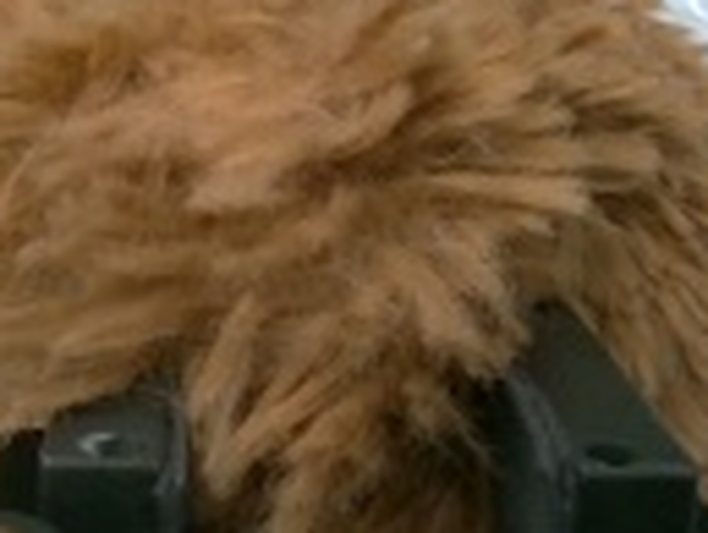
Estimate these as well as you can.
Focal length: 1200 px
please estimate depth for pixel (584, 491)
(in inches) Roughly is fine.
3 inches.
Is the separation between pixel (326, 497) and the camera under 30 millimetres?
No.
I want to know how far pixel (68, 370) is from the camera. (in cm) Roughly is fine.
9 centimetres.
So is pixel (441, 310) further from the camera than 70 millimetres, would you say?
Yes.
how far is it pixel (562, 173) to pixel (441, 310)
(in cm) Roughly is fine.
2 centimetres.
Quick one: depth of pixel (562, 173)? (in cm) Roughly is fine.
10 centimetres.
